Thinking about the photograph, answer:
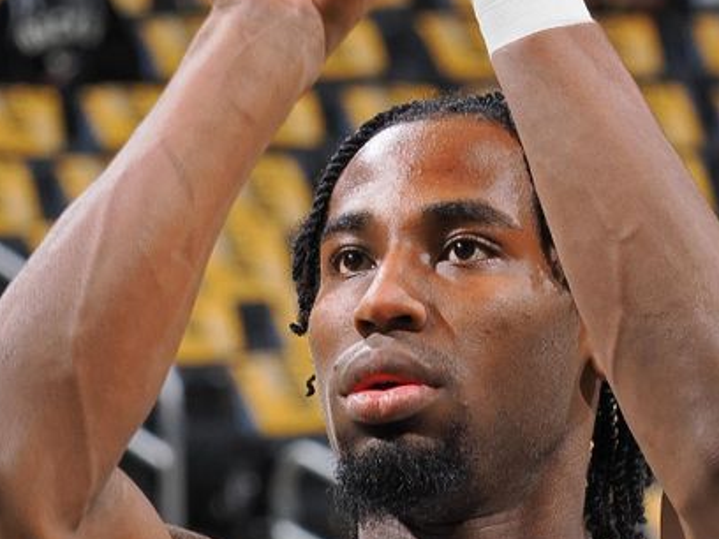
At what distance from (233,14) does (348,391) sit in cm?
38

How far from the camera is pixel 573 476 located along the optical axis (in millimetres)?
4992

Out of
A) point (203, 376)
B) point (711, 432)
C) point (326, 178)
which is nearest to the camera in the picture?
point (711, 432)

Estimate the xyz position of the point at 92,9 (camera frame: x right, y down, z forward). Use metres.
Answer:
(-1.11, -1.08, 19.84)

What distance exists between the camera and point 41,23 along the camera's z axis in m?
19.8

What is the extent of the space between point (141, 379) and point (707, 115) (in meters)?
17.7

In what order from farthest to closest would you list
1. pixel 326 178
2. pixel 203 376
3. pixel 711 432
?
pixel 203 376, pixel 326 178, pixel 711 432

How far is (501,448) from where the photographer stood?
4693 mm

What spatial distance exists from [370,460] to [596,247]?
478 mm

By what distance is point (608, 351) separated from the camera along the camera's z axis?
13.5ft

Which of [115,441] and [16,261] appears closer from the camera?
[115,441]

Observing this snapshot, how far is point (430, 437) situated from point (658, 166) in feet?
1.63

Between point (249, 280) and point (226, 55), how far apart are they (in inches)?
542

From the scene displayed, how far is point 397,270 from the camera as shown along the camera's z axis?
15.2ft

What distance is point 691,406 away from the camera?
402 cm

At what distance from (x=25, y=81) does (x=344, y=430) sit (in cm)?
1563

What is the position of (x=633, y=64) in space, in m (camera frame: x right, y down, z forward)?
(1.24, -0.93, 21.60)

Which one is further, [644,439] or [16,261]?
[16,261]

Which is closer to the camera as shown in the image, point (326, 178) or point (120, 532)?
point (120, 532)

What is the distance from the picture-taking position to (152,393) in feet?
13.6

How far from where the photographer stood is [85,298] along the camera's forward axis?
4.06m

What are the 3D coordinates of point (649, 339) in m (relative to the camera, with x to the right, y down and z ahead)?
(0.25, 0.06, 4.07)

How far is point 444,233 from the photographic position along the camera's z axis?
186 inches
